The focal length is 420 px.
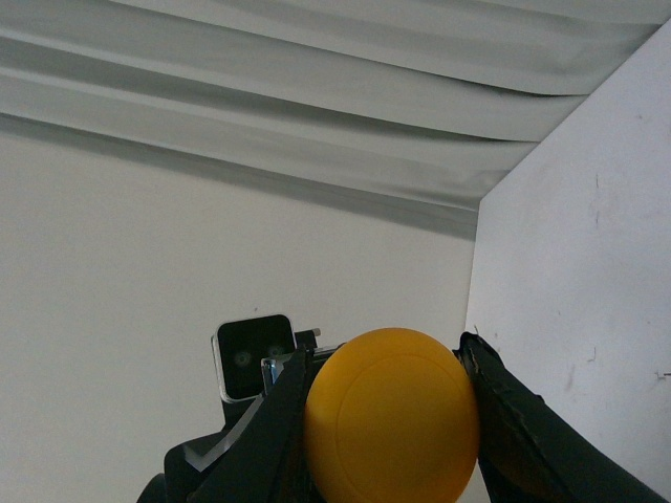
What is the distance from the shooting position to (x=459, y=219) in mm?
927

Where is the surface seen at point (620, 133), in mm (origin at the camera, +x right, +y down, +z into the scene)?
(336, -146, 490)

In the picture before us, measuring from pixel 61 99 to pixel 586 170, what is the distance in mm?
844

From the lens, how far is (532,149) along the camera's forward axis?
0.702 m

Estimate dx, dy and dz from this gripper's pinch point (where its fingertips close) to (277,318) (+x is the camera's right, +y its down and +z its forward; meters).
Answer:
(-0.042, 0.013, 0.144)

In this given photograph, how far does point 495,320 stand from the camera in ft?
2.390

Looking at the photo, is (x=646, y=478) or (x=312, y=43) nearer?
(x=646, y=478)

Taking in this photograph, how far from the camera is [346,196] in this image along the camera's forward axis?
92.3cm

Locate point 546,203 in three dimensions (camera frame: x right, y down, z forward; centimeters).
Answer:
(31.9, -8.0, 63.0)

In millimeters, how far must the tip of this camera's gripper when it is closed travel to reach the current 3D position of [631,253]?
450

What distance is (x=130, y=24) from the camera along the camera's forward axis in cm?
52.2

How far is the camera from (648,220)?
41.9cm

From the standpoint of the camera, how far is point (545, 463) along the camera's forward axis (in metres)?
0.064

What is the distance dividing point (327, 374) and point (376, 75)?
541 millimetres

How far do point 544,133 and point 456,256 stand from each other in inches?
12.97

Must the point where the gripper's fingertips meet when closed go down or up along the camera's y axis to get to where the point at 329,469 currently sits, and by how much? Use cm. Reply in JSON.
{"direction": "down", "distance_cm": 1.7}

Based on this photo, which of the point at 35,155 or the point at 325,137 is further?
the point at 35,155

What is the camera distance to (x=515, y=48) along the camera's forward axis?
49.3 centimetres

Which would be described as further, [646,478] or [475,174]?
[475,174]

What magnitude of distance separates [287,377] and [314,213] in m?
0.838

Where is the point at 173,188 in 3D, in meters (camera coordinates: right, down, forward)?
(-0.352, -0.148, 0.900)

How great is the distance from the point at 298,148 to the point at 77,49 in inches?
14.48

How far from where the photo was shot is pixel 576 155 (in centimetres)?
57.5

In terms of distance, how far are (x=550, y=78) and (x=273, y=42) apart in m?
0.360

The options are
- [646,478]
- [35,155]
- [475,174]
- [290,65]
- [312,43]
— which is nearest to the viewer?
[646,478]

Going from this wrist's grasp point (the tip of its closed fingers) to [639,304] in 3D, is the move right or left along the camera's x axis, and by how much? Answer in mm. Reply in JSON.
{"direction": "right", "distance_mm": 292}

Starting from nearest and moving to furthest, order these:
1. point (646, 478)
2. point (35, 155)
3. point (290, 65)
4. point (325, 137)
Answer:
point (646, 478), point (290, 65), point (325, 137), point (35, 155)
